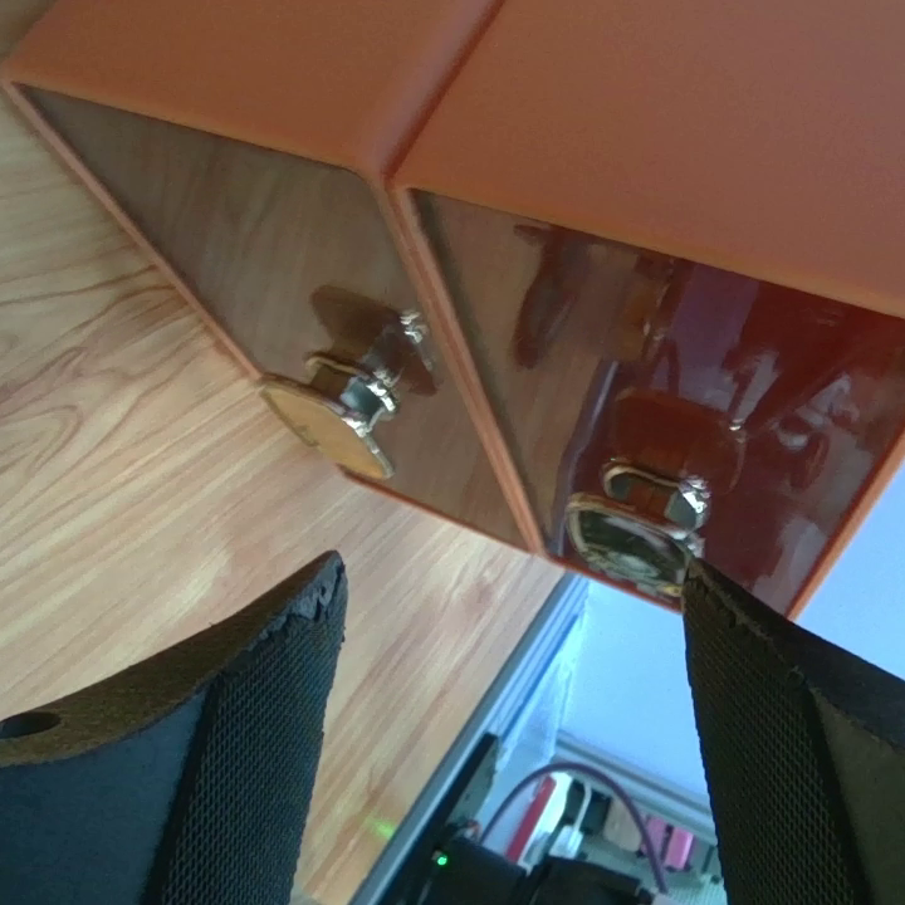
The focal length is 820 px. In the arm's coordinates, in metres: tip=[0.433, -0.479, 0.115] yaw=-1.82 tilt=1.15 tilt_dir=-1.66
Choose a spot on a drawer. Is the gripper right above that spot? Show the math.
Drawer: at (712, 180)
Where the gripper would land: (118, 423)
Gap right in the picture ≈ 0.002 m
Gap up in the picture ≈ 0.076 m
Picture right, in the arm's axes = (cos(yaw), sin(yaw)) = (cos(-1.82), sin(-1.82)) = (-0.247, -0.969)
Picture up, in the arm's axes = (-sin(yaw), cos(yaw)) = (0.969, -0.247)
Move = gap right * picture right + gap up * picture up = 0.002 * (-0.247, -0.969) + 0.076 * (0.969, -0.247) = (0.073, -0.021) m
New position = tip + move = (0.433, -0.479) + (0.073, -0.021) = (0.506, -0.500) m
Distance to move = sqrt(0.073^2 + (-0.021)^2) = 0.076 m
Lined up (within 0.02 m)? 0.076 >= 0.02, so no
